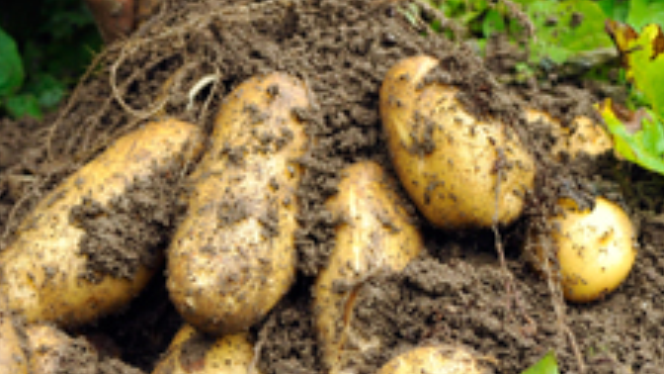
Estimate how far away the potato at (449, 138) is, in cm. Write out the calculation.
Edges: (383, 79), (519, 215)
Actual size ≈ 7.9 cm
Size in the image = √((519 − 383)² + (215 − 79)²) = 192 px
Focal length ≈ 1440 px
Distance = focal length × actual size ÷ size in the image = 1440 × 7.9 ÷ 192 = 59.2 cm
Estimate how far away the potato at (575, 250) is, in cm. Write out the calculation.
Edges: (527, 249), (636, 249)
Actual size ≈ 4.5 cm
Size in the image = 636 − 527 = 109 px
Distance = focal length × actual size ÷ size in the image = 1440 × 4.5 ÷ 109 = 59.4 cm
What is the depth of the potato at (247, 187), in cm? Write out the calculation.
Edges: (249, 78), (227, 333)
Actual size ≈ 10.5 cm
Size in the image = √((249 − 227)² + (333 − 78)²) = 256 px
Distance = focal length × actual size ÷ size in the image = 1440 × 10.5 ÷ 256 = 59.1 cm
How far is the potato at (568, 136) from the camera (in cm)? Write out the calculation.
Edges: (528, 124), (610, 136)
Actual size ≈ 3.6 cm
Size in the image = √((610 − 528)² + (136 − 124)²) = 83 px
Distance = focal length × actual size ÷ size in the image = 1440 × 3.6 ÷ 83 = 62.5 cm
